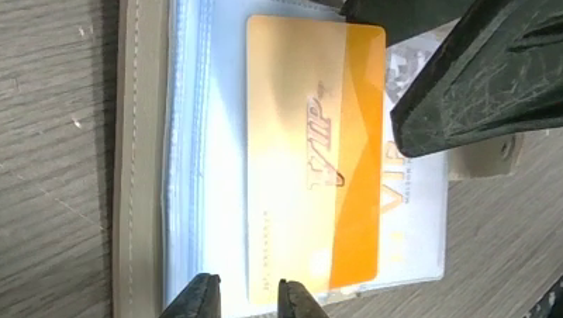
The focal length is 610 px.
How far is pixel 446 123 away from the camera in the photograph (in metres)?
0.153

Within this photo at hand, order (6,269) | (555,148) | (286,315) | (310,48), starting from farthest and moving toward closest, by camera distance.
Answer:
(555,148)
(310,48)
(6,269)
(286,315)

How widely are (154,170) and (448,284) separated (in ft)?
0.568

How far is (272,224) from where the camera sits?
183mm

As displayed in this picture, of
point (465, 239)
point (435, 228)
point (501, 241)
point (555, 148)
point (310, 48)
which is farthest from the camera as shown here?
point (555, 148)

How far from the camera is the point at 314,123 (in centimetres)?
19.2

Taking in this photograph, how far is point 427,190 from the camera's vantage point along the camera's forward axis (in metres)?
0.243

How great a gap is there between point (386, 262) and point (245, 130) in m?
0.083

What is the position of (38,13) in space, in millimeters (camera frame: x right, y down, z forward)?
(-57, -34, 145)

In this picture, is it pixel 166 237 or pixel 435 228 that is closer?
pixel 166 237

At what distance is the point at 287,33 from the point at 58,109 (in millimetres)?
71

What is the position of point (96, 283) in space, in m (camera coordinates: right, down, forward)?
(-0.049, 0.033, 0.155)

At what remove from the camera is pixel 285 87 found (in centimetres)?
18.5

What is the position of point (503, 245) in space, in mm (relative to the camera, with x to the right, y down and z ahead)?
(116, 46, 320)

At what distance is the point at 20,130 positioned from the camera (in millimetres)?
141

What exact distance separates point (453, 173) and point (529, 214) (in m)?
0.108

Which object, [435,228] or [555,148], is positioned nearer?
[435,228]

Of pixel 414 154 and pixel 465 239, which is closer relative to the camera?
pixel 414 154

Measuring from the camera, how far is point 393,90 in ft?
0.735

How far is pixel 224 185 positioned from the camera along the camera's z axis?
173mm

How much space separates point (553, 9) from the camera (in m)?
0.142

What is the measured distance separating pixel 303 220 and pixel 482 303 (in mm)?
159

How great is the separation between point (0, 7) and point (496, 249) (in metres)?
0.260
